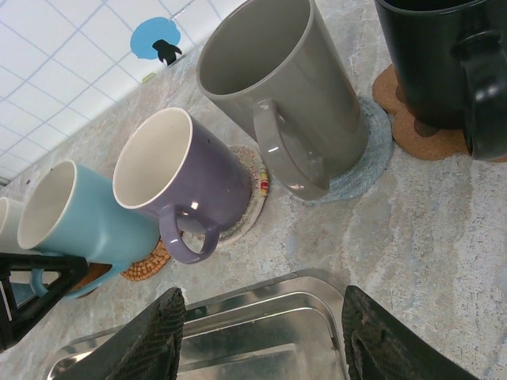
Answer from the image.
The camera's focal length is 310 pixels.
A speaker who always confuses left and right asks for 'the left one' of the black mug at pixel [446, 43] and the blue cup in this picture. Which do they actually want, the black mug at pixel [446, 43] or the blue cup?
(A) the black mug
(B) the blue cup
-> (A) the black mug
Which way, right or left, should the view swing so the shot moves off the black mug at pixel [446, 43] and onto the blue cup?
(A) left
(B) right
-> (A) left
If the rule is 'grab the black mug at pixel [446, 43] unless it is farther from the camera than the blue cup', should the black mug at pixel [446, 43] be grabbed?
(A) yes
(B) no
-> (A) yes
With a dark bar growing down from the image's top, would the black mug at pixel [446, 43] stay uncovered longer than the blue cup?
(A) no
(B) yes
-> (A) no
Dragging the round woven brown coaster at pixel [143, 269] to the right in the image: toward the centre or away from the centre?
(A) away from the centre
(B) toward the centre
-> (B) toward the centre
